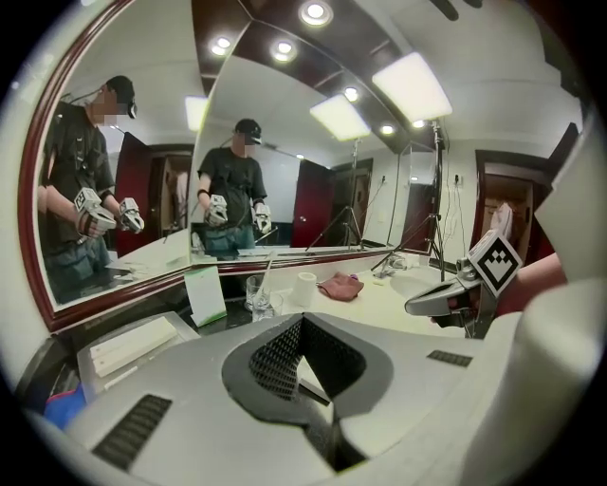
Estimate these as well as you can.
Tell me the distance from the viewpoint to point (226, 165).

87.2 centimetres.

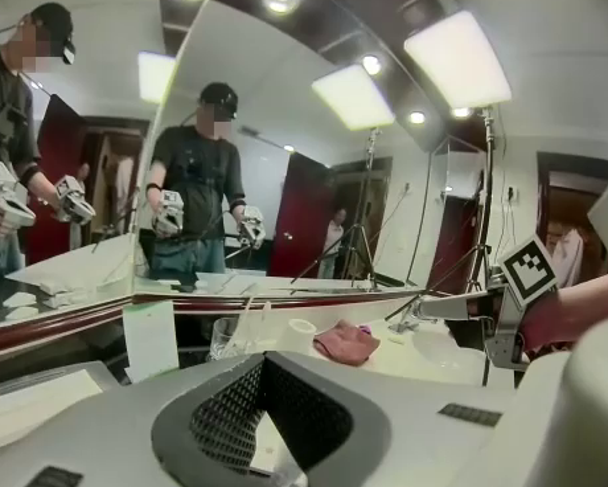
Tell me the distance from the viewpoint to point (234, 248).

268.4 centimetres.

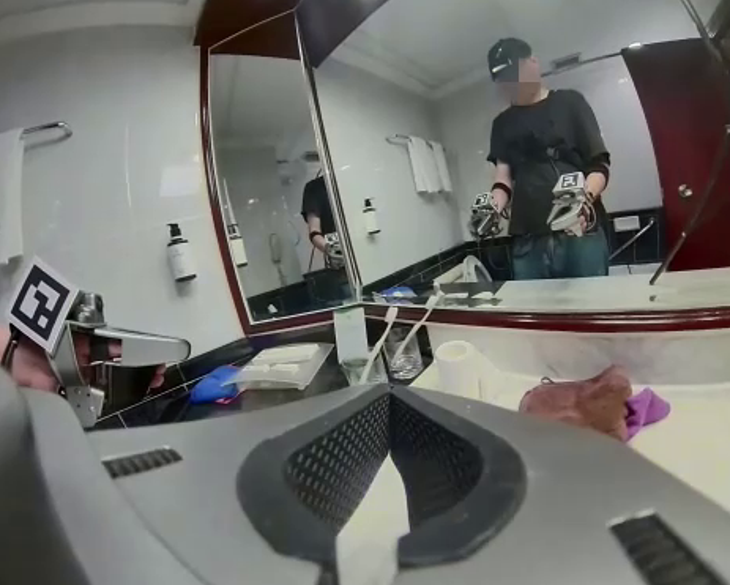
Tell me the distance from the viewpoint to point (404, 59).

106.4 centimetres.

